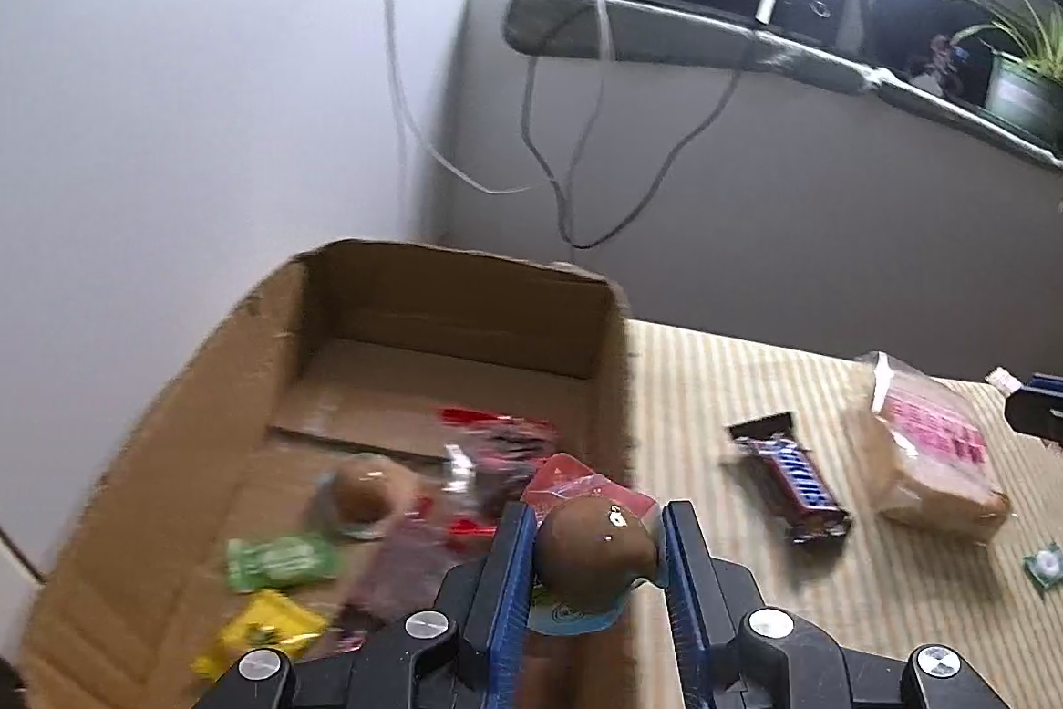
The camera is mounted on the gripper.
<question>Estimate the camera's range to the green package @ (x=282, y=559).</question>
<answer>I'd say 183 millimeters.</answer>
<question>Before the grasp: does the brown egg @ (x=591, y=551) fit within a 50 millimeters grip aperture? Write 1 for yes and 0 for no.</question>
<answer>1</answer>
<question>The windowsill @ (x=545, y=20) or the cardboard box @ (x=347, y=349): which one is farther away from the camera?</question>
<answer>The windowsill, by depth.</answer>
